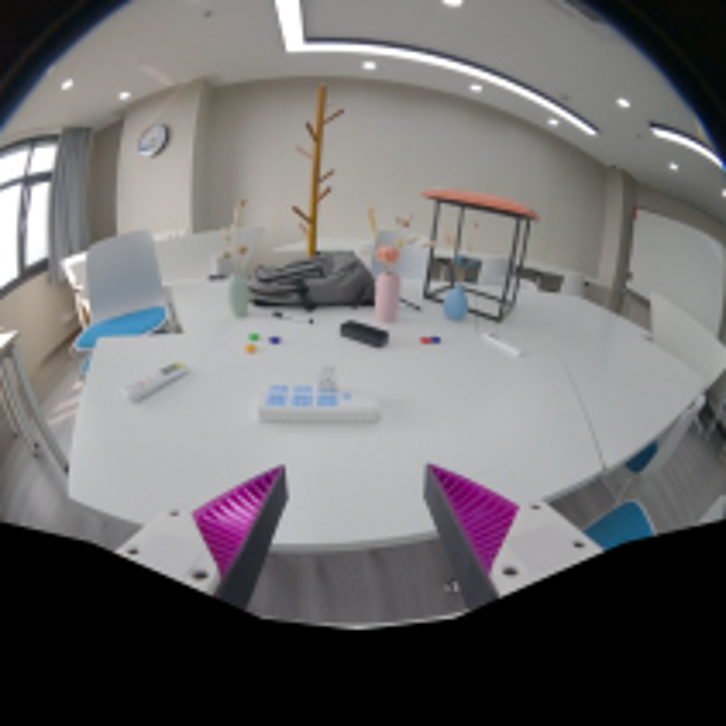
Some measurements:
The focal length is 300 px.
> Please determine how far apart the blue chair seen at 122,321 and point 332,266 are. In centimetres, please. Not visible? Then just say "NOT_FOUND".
94.9 centimeters
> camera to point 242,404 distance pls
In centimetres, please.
54.1 centimeters
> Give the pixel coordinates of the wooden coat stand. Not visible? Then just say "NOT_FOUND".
314,163
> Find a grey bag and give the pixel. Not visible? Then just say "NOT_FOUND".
307,283
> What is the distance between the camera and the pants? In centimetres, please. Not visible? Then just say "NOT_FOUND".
NOT_FOUND
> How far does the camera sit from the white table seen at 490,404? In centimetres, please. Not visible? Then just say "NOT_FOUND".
59.5 centimeters
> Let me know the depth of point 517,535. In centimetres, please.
8.1 centimeters
